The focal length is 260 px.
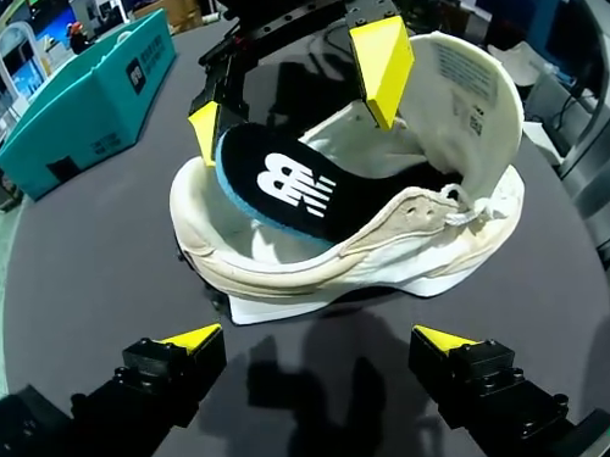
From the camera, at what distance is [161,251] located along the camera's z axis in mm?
225

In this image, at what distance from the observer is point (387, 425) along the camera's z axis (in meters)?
0.14

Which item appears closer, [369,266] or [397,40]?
[397,40]

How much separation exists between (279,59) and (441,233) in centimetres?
42.7

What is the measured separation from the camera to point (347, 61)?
0.38 meters

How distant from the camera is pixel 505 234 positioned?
6.53 inches

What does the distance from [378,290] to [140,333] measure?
0.709 ft

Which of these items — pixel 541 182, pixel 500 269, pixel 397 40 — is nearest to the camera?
pixel 397 40

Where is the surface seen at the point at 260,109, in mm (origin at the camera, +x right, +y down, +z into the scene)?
(-62, -160, 318)

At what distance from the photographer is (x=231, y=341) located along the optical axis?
184 millimetres

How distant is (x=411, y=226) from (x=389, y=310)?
0.10 metres

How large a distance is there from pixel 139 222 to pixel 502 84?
0.31m

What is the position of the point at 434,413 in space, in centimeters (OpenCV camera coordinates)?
(9.8, 14.5, 14.4)

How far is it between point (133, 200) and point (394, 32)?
0.30 meters

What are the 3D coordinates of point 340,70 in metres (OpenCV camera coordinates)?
(0.053, -0.262, 0.365)

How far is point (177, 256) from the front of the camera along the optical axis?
0.22 m

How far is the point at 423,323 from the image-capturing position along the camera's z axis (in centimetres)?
18.1

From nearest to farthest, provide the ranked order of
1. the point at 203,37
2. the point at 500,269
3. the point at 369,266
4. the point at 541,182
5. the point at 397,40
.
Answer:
the point at 397,40 < the point at 369,266 < the point at 500,269 < the point at 541,182 < the point at 203,37

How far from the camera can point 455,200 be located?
0.399 ft

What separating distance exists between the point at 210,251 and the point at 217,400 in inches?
5.21

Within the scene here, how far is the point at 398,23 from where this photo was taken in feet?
0.23

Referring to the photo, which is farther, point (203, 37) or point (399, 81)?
point (203, 37)
